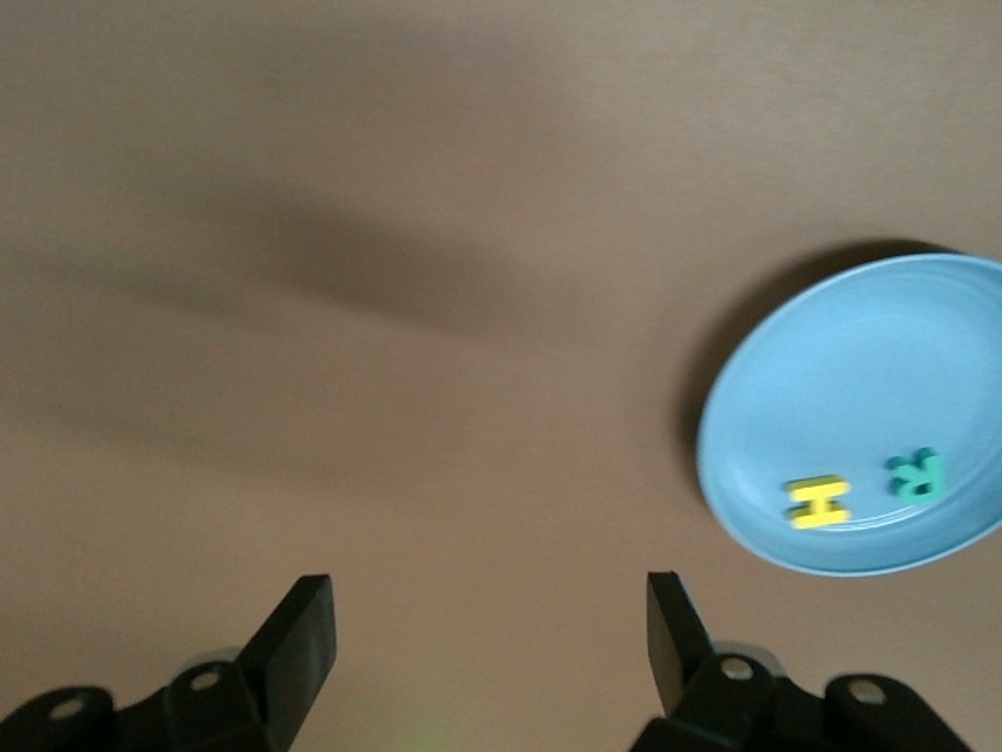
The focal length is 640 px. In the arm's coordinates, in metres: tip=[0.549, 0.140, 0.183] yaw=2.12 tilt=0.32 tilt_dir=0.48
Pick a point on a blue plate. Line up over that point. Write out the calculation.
Blue plate: pixel (898, 387)
Spot straight below the gripper: (515, 322)
Gap right in the picture ≈ 0.205 m
Gap up in the picture ≈ -0.037 m
Picture right, in the arm's axes = (cos(yaw), sin(yaw)) = (cos(2.12), sin(2.12)) = (-0.522, 0.853)
Picture up, in the arm's axes = (-sin(yaw), cos(yaw)) = (-0.853, -0.522)
Move = gap right · picture right + gap up · picture up = 0.205 · (-0.522, 0.853) + (-0.037) · (-0.853, -0.522) = (-0.075, 0.194) m
New position = tip + move = (0.549, 0.140) + (-0.075, 0.194) = (0.474, 0.334) m
Length of the move = √((-0.075)² + 0.194²) = 0.208 m
Lined up before the move (within 0.02 m)? 0.208 ≥ 0.02, so no
